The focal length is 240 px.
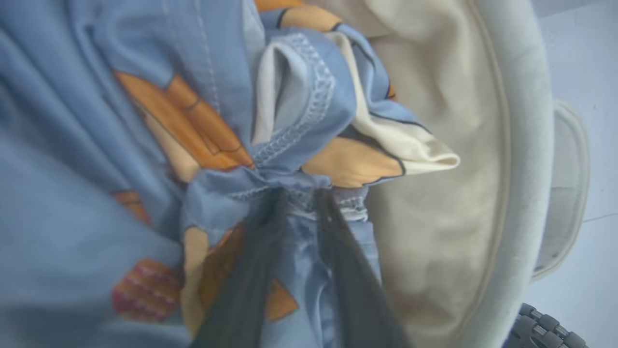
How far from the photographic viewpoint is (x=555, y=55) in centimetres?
41.7

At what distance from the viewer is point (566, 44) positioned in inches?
16.50

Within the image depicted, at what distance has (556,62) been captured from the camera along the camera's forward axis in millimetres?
420

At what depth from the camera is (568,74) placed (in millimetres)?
433
